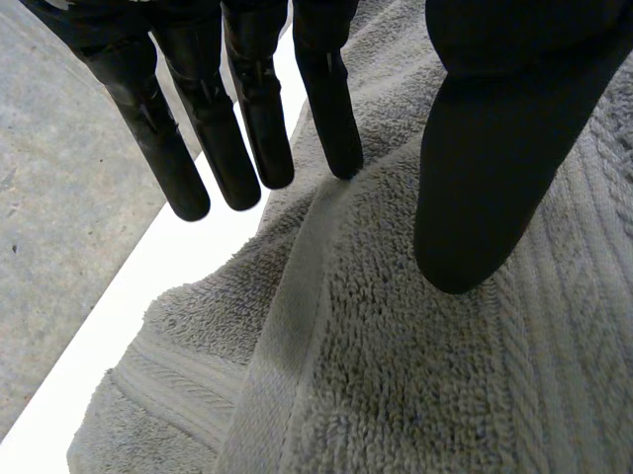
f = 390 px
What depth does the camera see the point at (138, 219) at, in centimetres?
Depth: 47.9 centimetres.
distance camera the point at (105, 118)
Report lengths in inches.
Maybe 17.9 inches.
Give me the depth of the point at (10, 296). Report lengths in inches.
Its depth is about 15.8 inches.
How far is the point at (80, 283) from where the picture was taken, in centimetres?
44.0 centimetres or so.
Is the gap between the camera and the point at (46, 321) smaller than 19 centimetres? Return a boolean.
False
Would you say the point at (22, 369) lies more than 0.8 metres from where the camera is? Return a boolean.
False
